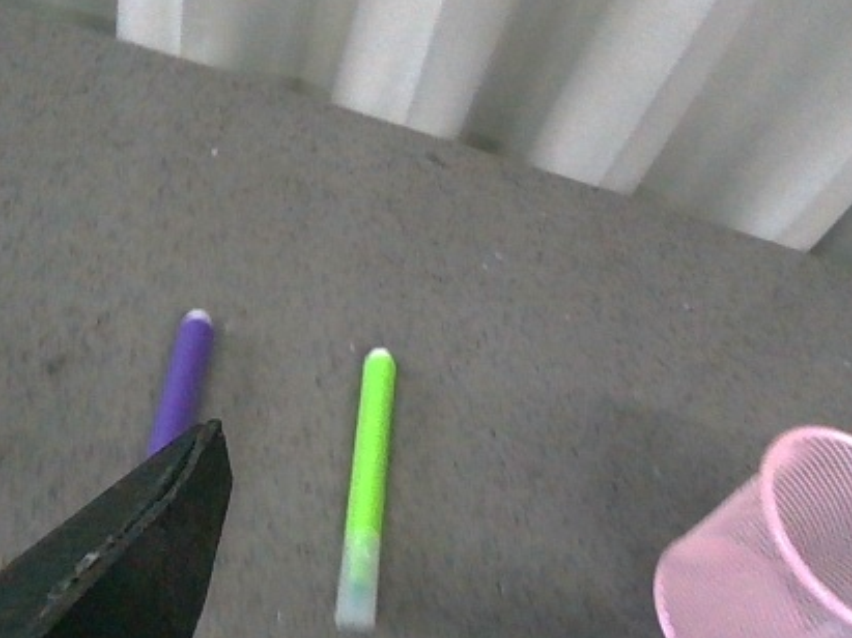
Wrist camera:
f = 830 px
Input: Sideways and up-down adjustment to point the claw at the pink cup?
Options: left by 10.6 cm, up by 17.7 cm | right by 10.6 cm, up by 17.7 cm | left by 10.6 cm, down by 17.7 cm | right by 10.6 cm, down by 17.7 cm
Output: right by 10.6 cm, down by 17.7 cm
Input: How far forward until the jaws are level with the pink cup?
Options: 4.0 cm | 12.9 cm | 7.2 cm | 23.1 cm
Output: 12.9 cm
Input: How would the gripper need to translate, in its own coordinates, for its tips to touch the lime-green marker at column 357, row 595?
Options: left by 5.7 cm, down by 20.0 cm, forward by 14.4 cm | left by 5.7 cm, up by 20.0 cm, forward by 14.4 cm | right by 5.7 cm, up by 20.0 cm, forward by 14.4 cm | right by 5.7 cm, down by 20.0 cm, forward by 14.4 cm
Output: left by 5.7 cm, down by 20.0 cm, forward by 14.4 cm
